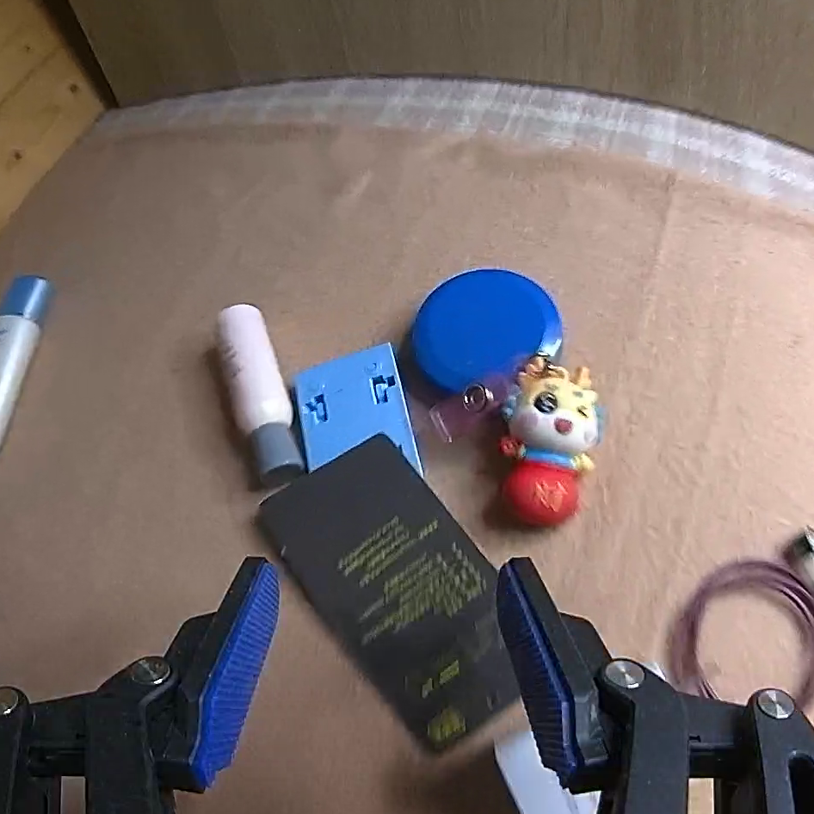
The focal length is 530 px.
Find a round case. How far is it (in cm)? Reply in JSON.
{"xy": [487, 341], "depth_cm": 16.4}
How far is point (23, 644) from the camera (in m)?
0.19
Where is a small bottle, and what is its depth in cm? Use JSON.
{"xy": [255, 388], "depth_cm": 18.1}
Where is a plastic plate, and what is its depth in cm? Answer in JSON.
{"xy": [354, 405], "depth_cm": 17.8}
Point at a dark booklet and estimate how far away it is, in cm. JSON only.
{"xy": [401, 595], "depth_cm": 15.4}
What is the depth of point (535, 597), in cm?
9.7
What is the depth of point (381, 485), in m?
0.17
